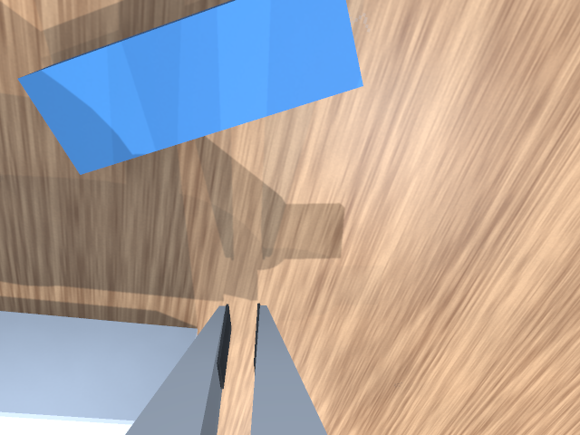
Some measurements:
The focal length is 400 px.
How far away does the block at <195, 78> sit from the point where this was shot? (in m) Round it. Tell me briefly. The block at <195, 78> lies at roughly 0.09 meters from the camera.
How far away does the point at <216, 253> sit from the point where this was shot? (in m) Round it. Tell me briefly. The point at <216, 253> lies at roughly 0.13 meters from the camera.
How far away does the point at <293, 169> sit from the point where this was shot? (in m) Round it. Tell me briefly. The point at <293, 169> lies at roughly 0.12 meters from the camera.
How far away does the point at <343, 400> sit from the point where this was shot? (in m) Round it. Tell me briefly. The point at <343, 400> lies at roughly 0.18 meters from the camera.
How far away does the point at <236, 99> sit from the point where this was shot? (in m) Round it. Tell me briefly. The point at <236, 99> lies at roughly 0.09 meters from the camera.
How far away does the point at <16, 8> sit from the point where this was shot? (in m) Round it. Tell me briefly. The point at <16, 8> lies at roughly 0.09 meters from the camera.
